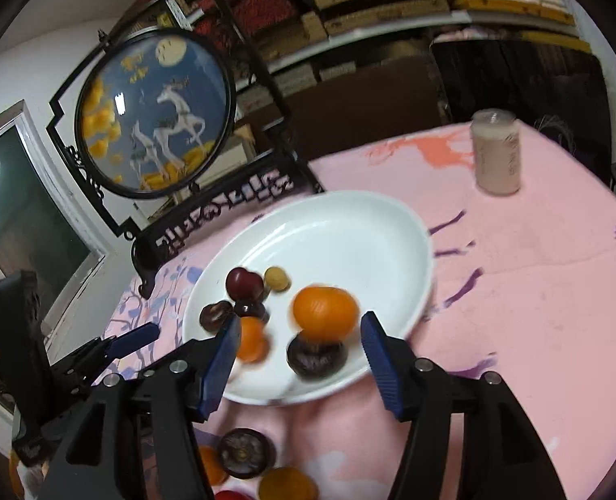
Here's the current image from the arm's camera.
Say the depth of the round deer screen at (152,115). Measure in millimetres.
302 mm.
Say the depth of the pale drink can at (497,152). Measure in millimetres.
193 mm.
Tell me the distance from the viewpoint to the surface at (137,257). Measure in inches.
15.8 in.
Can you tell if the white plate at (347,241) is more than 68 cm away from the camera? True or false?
False.
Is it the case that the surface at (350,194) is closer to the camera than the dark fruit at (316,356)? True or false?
False.
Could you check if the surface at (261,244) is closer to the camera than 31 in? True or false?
True.
